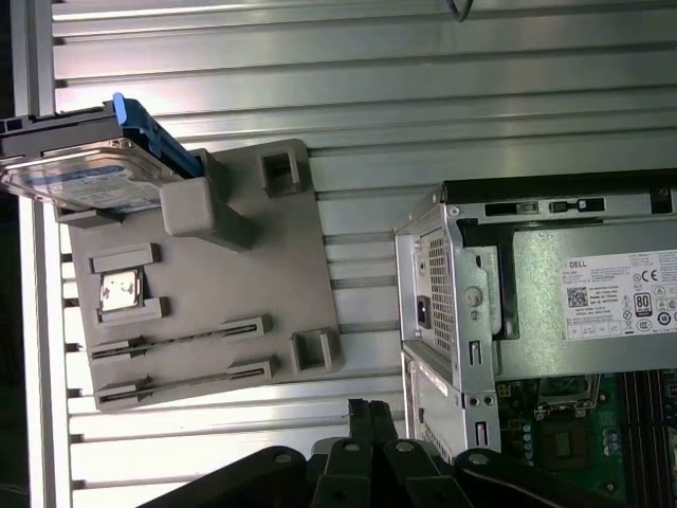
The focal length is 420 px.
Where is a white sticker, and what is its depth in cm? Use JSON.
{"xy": [617, 295], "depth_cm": 21.5}
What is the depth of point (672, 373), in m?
0.350
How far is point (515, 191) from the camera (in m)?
0.207
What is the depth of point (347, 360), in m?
0.369
